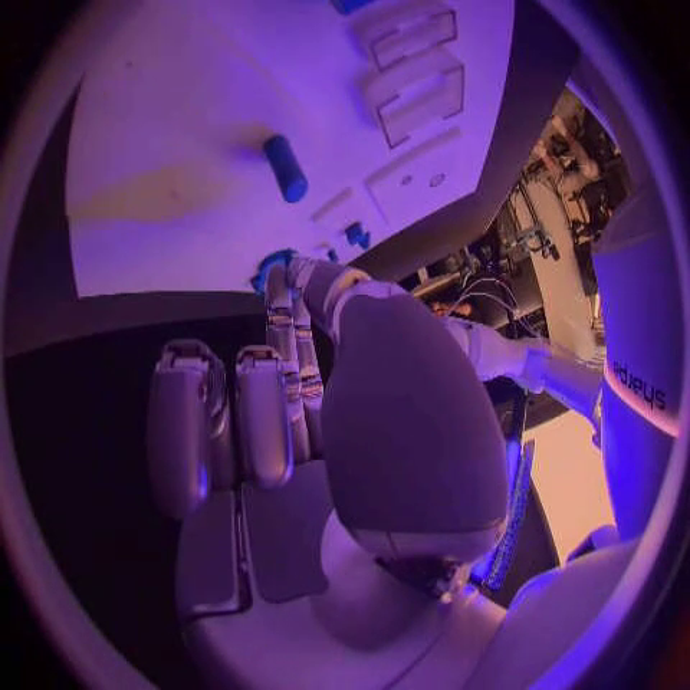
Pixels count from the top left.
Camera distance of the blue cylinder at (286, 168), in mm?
The z-distance from the camera to the blue cylinder at (286, 168) is 93 mm.
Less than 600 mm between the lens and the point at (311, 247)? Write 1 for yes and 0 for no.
1
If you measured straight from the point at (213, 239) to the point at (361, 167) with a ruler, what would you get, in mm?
In the real scene, the point at (213, 239) and the point at (361, 167) are separated by 155 mm, point to point.
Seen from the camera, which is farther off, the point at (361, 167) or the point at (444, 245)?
Of the point at (361, 167) and the point at (444, 245), the camera is farther from the point at (444, 245).
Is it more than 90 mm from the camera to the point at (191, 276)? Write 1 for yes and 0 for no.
1
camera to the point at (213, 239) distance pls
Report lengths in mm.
The depth at the point at (213, 239) is 157 mm.
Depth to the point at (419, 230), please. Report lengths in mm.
The point at (419, 230) lies at roughly 349 mm from the camera.
